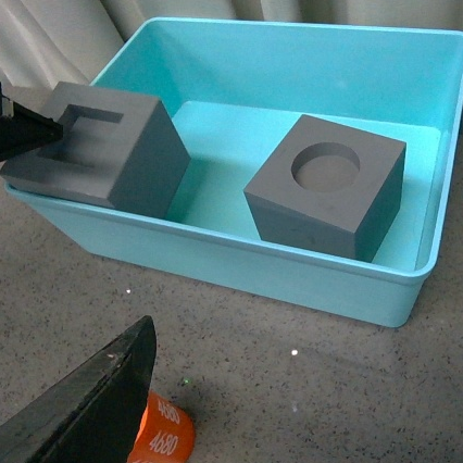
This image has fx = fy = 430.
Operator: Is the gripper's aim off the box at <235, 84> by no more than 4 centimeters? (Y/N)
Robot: N
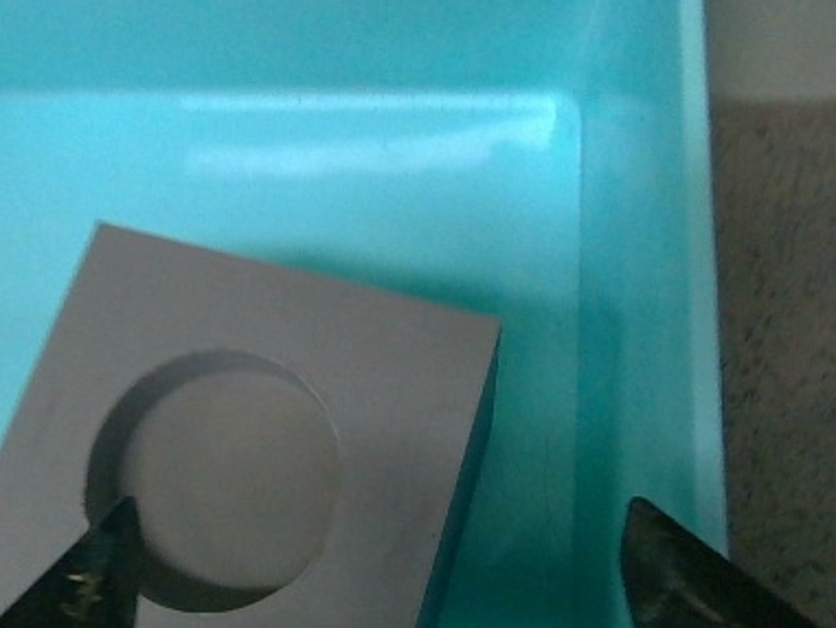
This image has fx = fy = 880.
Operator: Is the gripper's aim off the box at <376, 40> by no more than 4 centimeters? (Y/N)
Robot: Y
